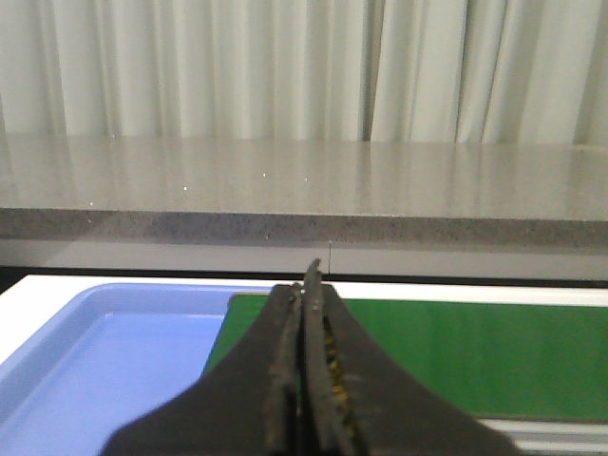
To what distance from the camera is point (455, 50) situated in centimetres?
110.8

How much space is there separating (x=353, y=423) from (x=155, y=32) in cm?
122.0

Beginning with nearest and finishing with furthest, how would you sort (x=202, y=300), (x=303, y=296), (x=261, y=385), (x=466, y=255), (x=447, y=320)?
1. (x=261, y=385)
2. (x=303, y=296)
3. (x=447, y=320)
4. (x=202, y=300)
5. (x=466, y=255)

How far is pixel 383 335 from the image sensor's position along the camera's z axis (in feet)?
1.260

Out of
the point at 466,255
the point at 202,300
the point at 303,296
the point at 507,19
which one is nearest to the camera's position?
the point at 303,296

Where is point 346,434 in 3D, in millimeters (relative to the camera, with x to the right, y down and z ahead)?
(6, 32, 65)

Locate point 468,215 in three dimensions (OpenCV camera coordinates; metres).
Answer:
(0.213, 0.011, 0.608)

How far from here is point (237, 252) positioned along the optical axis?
0.641 meters

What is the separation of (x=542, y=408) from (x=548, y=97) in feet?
3.371

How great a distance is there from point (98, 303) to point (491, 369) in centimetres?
41.7

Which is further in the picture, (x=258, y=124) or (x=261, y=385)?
(x=258, y=124)

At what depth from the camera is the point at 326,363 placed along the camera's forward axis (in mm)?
86

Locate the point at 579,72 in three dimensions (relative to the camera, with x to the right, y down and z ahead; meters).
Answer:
(0.650, -0.317, 1.111)

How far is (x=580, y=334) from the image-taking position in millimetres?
389

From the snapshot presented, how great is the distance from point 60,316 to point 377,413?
0.496 meters

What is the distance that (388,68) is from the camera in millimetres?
1134

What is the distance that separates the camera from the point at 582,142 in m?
1.178

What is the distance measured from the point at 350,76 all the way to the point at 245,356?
3.667ft

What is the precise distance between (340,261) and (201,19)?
2.484ft

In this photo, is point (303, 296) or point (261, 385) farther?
point (303, 296)

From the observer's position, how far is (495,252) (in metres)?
0.625

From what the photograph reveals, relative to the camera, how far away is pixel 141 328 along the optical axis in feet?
1.689

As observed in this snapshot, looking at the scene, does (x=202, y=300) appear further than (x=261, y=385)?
Yes
